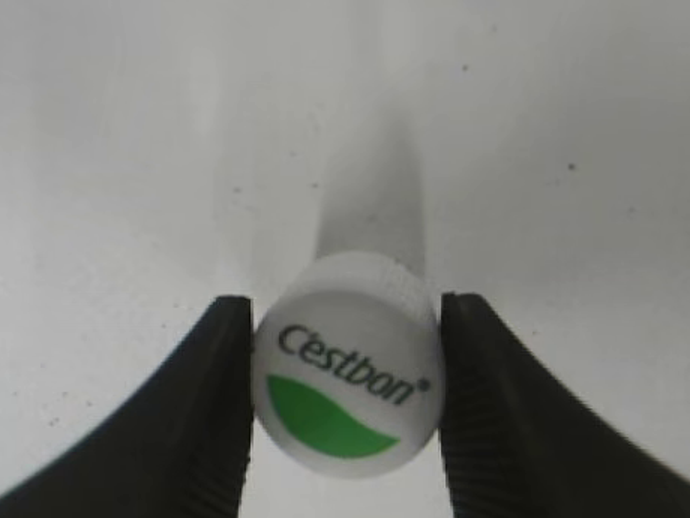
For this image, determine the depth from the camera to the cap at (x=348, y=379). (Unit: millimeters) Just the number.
107
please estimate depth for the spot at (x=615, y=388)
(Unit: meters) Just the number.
0.133
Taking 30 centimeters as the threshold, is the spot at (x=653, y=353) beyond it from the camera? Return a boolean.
false
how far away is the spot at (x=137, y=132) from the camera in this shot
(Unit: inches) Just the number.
5.0
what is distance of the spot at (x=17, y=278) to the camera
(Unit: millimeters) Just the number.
137
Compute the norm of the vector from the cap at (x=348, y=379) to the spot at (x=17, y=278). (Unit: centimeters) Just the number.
6.9
